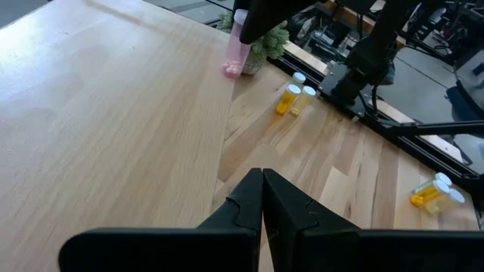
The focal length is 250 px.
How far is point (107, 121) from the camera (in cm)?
17.8
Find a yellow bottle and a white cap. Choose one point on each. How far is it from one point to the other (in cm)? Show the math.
Yellow bottle: pixel (293, 91), depth: about 46.1 cm
White cap: pixel (298, 76), depth: about 50.5 cm
Gap in the image plane: about 4.3 cm
Depth gap = 50.5 - 46.1 = 4.4 cm
Total distance = sqrt(gap in the image plane^2 + depth gap^2) = sqrt(4.3^2 + 4.4^2) = 6.2 cm
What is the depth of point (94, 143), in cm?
16.4
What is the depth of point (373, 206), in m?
0.422
